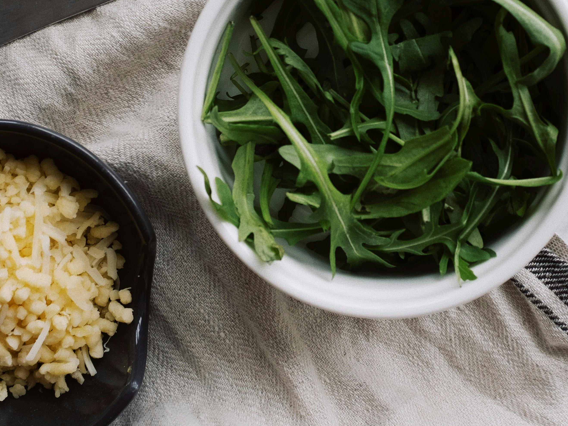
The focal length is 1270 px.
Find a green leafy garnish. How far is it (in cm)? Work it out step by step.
Pixel: (384, 106)
Edges: (234, 225), (524, 2)
Size in the image = √((524 - 234)² + (225 - 2)²) = 366 px
True size ≈ 11.5 cm
Distance from the camera = focal length · true size / size in the image = 1270 · 11.5 / 366 = 39.9 cm
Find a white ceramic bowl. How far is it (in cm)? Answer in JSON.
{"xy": [307, 264], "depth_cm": 40.3}
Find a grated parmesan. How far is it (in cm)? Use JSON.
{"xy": [4, 276], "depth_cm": 41.0}
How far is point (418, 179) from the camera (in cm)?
38.2
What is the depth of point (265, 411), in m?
0.45
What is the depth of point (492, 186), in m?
0.39
